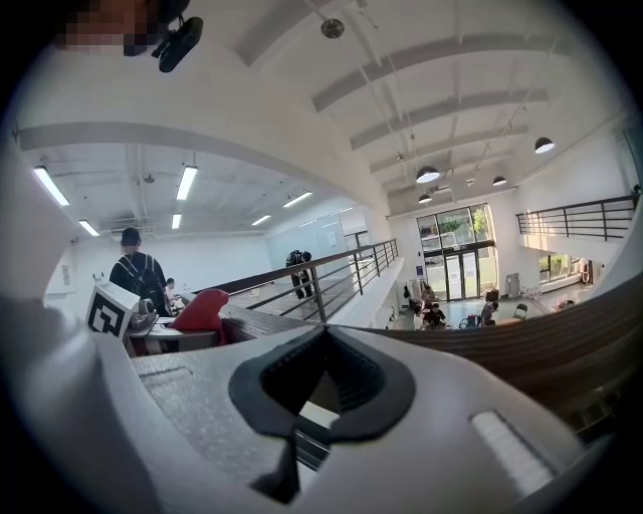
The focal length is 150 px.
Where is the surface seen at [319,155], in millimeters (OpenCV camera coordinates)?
(-103, -1496, 2067)

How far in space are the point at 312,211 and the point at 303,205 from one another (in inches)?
18.75

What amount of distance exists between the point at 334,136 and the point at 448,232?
6.29m

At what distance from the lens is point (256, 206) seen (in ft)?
18.61

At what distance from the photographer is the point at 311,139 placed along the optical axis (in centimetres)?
194.6

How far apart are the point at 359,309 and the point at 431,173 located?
2.86 m

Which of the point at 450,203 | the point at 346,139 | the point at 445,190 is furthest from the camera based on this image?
the point at 450,203

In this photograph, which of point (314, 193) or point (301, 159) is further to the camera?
point (314, 193)

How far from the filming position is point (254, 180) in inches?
155.71

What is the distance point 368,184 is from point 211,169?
4.09 meters

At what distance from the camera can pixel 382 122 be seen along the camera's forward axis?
104.67 inches

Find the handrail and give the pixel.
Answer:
(563, 342)

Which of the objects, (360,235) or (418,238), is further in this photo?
(360,235)

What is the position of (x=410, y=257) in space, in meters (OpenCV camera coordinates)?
(3.875, 0.191, 6.508)

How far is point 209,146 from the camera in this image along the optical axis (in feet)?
2.92

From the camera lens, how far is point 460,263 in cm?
550.7

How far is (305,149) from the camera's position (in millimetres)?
1789

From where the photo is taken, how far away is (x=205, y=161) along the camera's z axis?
2.49 m
